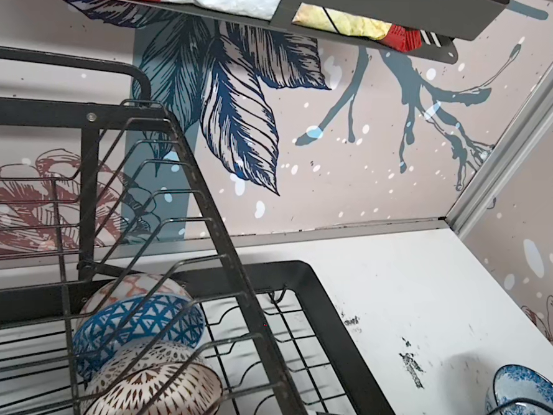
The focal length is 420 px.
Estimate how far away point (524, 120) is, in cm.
72.5
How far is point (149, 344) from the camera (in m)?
0.320
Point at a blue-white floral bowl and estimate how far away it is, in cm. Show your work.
Position in the image: (104, 332)
Edges: (72, 350), (201, 310)
Apparent size = √((201 - 72)² + (350 - 310)²) = 135 px
Actual size ≈ 10.7 cm
Depth = focal length · actual size / apparent size = 420 · 10.7 / 135 = 33.3 cm
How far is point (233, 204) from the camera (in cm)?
60.7
